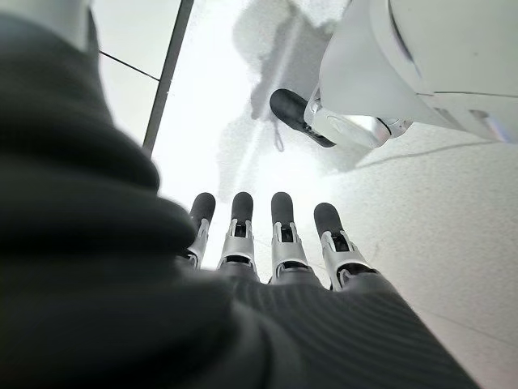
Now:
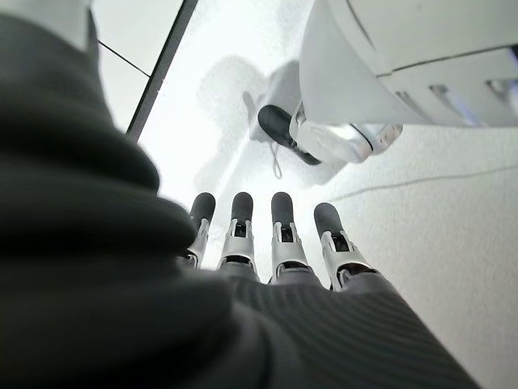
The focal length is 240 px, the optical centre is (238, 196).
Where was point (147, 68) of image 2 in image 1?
[156, 72]
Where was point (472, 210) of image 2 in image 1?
[495, 172]
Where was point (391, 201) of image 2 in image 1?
[411, 173]
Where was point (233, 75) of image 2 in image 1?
[239, 66]
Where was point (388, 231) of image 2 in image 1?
[410, 203]
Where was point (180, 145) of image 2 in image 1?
[196, 142]
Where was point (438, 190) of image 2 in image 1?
[459, 156]
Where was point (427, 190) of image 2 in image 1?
[448, 157]
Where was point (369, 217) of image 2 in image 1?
[390, 191]
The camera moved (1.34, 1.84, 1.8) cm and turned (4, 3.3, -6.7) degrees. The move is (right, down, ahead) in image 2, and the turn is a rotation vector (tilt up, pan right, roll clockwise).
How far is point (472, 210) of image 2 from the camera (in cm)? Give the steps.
Same point in image 1: (495, 172)
Lens distortion: small
Corrected for the turn = (495, 172) rotated by (-4, -3.3, 6.7) degrees = (467, 217)
Shift in y = 217 - 210 = 7 px, too small to triangulate
Depth by eye ≈ 51.3 cm
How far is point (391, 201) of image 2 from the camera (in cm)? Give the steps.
Same point in image 1: (411, 173)
Lens distortion: small
Corrected for the turn = (411, 173) rotated by (-4, -3.3, 6.7) degrees = (391, 209)
Shift in y = 209 - 201 = 8 px, too small to triangulate
Depth by eye ≈ 53.2 cm
